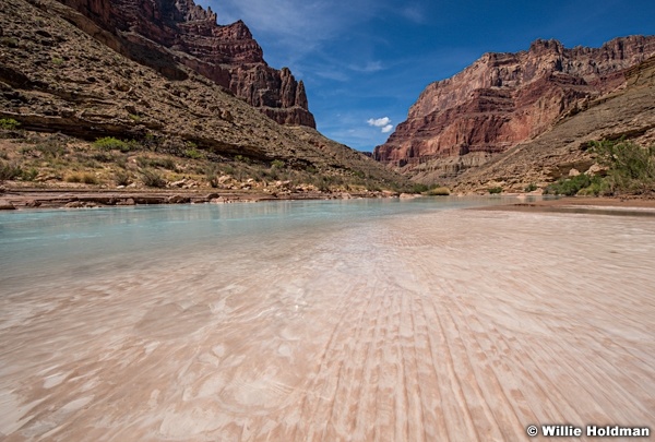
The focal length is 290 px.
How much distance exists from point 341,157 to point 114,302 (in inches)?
2290

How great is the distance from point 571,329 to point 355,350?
128 cm

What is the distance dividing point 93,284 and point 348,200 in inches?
971

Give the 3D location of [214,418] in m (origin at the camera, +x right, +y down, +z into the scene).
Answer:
(-0.42, 0.74, 1.07)

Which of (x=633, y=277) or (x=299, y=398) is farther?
(x=633, y=277)

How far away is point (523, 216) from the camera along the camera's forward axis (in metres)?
8.59

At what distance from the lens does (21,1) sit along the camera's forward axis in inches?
1241

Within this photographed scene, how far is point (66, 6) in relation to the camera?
3759 cm

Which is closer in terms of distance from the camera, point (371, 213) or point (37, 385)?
point (37, 385)

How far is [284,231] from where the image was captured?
6.32 metres

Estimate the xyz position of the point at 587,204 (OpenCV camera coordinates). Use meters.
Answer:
(11.47, -0.72, 12.62)

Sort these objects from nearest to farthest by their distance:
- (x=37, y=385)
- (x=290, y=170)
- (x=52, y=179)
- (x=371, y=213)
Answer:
1. (x=37, y=385)
2. (x=371, y=213)
3. (x=52, y=179)
4. (x=290, y=170)

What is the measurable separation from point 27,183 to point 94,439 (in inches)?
756

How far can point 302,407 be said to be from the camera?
1.13m

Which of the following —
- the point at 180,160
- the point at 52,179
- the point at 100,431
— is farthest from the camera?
the point at 180,160

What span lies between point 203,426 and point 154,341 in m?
0.84

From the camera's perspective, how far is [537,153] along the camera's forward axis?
155 ft

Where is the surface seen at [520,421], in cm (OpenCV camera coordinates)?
(70, 72, 103)

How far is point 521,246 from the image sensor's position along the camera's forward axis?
4098 mm

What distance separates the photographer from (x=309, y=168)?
41531mm

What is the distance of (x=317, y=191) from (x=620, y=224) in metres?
23.7

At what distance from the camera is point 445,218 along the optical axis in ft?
28.6

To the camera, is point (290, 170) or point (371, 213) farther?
point (290, 170)
